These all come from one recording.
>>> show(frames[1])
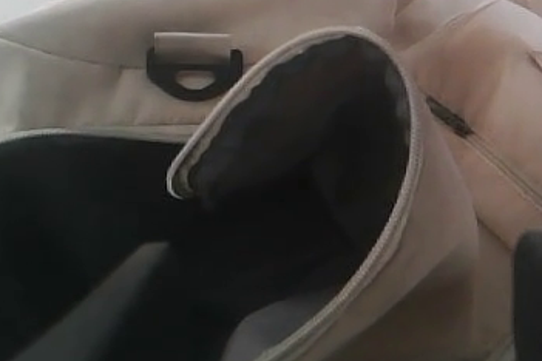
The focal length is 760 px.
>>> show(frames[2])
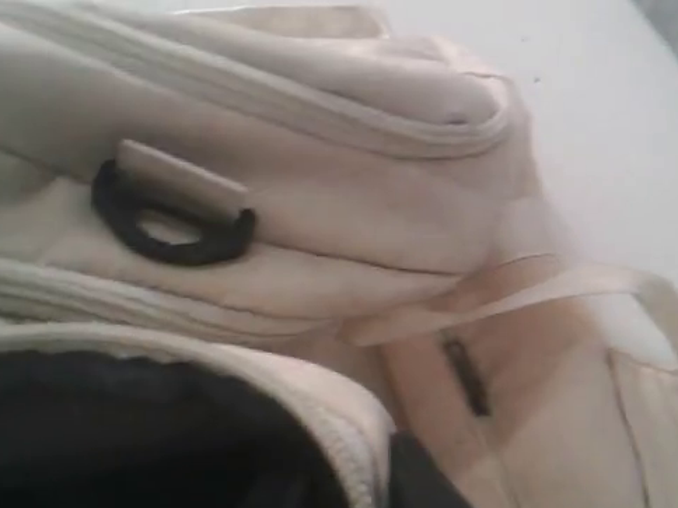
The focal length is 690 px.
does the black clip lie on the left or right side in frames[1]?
Left
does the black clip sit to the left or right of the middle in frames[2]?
Left
